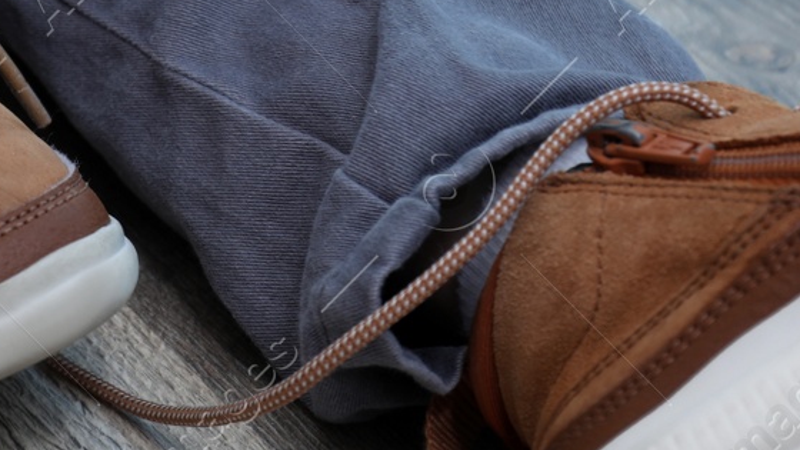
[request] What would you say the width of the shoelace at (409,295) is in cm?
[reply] Just about 0.4 cm.
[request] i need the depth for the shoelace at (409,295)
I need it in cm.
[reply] Somewhere near 45.4 cm.
